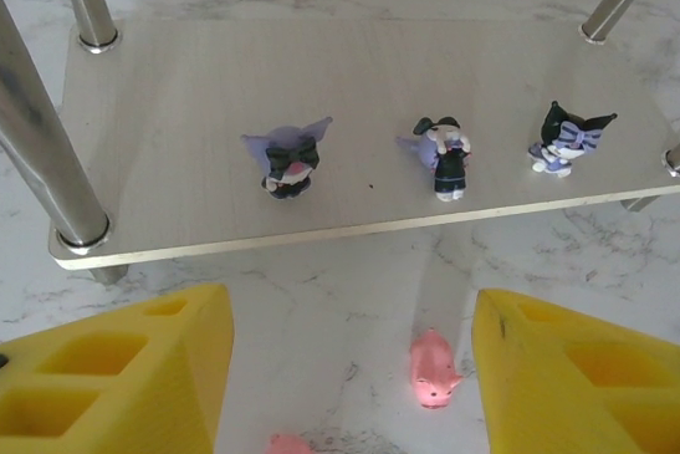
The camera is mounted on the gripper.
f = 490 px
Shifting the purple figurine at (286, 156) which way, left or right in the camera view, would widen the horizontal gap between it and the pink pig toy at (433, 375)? left
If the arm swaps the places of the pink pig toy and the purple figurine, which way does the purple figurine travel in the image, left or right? right
